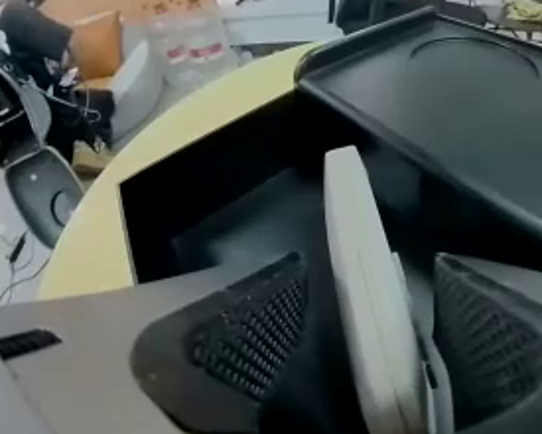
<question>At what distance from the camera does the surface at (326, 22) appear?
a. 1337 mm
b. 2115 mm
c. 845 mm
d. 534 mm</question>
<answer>b. 2115 mm</answer>
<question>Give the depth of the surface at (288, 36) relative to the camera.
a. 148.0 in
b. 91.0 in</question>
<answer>b. 91.0 in</answer>
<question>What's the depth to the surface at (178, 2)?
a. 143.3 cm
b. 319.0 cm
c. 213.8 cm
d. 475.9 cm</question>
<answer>c. 213.8 cm</answer>
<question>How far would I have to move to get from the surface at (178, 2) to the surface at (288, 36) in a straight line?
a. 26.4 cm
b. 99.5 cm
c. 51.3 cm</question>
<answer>b. 99.5 cm</answer>
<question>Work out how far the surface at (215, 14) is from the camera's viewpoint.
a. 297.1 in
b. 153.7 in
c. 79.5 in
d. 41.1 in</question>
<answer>c. 79.5 in</answer>
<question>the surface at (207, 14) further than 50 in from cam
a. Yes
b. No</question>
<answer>a. Yes</answer>
